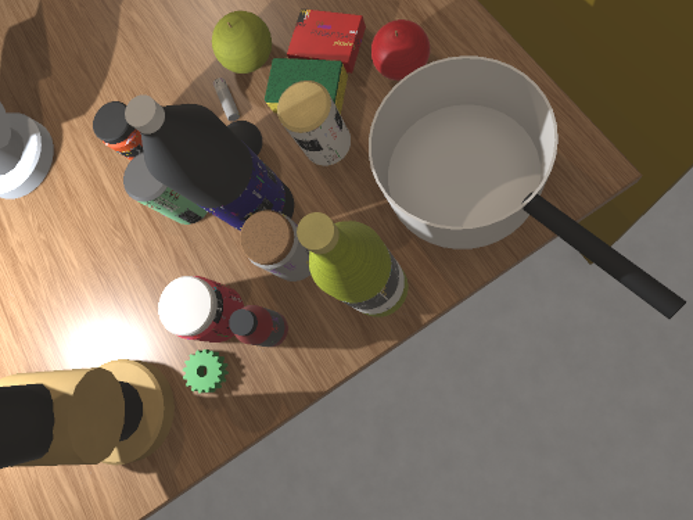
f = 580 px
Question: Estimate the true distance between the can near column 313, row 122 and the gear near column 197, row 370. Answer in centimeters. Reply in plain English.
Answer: The distance of the can near column 313, row 122 from the gear near column 197, row 370 is about 34.9 cm.

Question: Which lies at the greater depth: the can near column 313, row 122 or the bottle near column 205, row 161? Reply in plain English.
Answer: Between the can near column 313, row 122 and the bottle near column 205, row 161, the greater distance from the camera belongs to the can.

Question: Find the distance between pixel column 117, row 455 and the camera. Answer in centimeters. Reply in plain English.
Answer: The z-distance from the camera to pixel column 117, row 455 is 73.5 cm.

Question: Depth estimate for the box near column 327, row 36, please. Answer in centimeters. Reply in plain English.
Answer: The estimated depth of the box near column 327, row 36 from the camera is 79.1 cm.

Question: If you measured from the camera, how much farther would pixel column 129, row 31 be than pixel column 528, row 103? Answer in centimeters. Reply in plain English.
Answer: Seen from the camera, pixel column 129, row 31 lies further off than pixel column 528, row 103 by about 23.3 cm.

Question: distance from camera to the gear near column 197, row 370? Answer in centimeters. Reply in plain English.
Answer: From the lens, the gear near column 197, row 370 is about 75.1 cm away.

